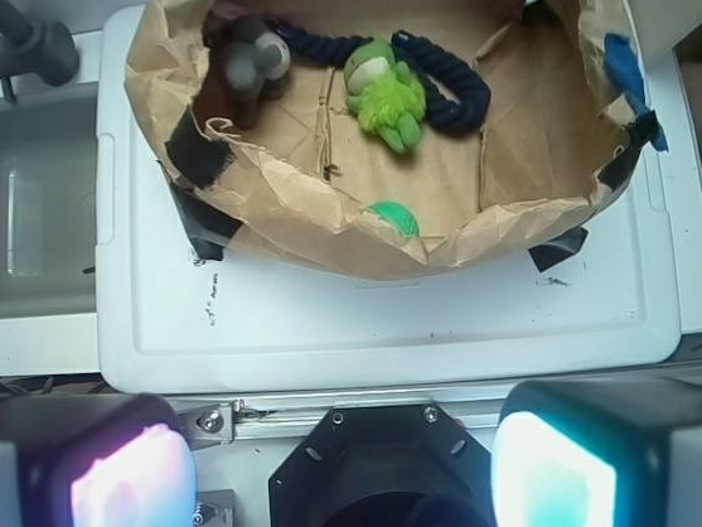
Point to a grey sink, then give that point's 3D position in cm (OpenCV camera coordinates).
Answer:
[9,204], at (-32.0, -5.6, 35.8)

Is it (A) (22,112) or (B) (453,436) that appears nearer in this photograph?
(B) (453,436)

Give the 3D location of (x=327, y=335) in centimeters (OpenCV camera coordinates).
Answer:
(-1.6, 4.9, 28.3)

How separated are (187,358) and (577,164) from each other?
29.6 centimetres

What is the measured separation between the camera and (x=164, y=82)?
0.186 metres

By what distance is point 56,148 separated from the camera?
35.2cm

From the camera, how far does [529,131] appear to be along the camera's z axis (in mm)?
296

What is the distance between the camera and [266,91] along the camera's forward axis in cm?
29.2

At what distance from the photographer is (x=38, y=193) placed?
361mm

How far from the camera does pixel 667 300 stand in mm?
286

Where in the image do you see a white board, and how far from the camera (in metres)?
(387, 318), 0.284 metres

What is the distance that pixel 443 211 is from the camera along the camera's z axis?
0.947 ft

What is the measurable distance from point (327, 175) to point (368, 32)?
4.49 inches

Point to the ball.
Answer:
[395,218]

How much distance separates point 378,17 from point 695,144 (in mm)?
254

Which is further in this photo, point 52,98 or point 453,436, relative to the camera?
point 52,98

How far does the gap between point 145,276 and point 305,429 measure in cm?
15.5

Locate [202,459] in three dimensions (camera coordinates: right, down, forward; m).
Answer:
(-0.102, 0.135, 0.274)

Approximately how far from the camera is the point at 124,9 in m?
0.311
